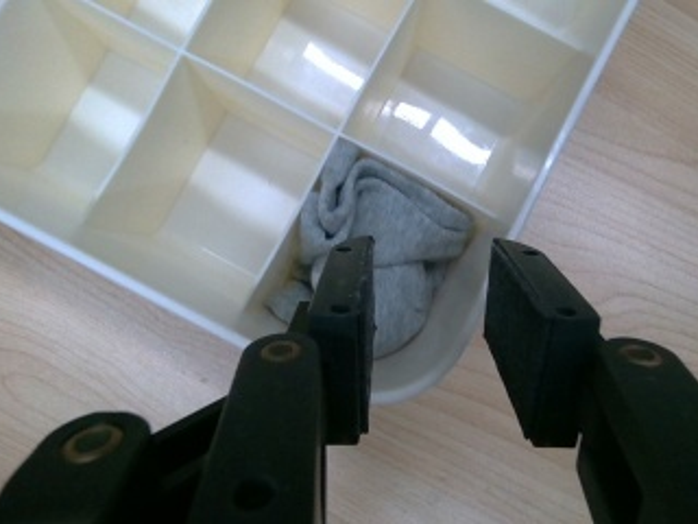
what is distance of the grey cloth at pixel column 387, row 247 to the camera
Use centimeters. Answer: 15.8 cm
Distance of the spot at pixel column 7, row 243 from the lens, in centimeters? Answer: 20.7 cm
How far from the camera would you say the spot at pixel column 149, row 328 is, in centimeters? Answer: 20.1 cm
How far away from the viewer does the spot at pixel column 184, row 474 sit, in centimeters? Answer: 6.5 cm
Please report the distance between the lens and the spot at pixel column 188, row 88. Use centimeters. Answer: 17.0 cm
